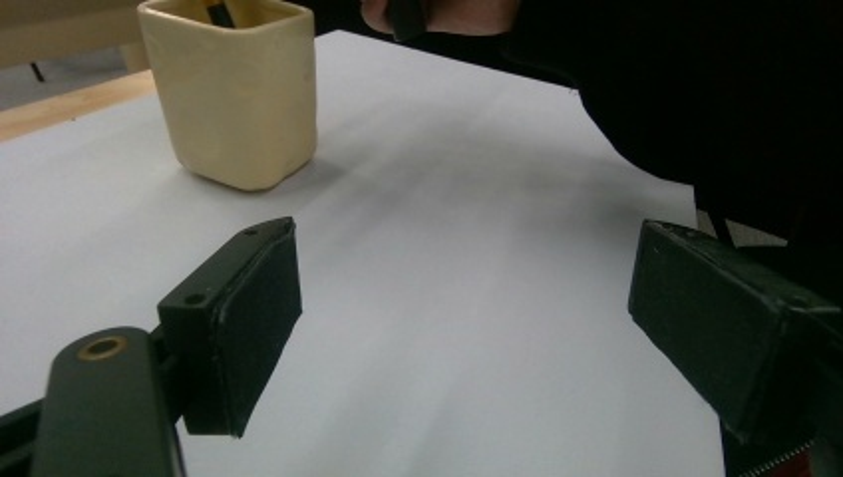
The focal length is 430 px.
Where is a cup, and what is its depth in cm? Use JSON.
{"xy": [235, 74], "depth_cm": 24.8}
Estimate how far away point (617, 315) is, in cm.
25.9
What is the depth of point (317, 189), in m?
0.32
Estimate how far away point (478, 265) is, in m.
0.28
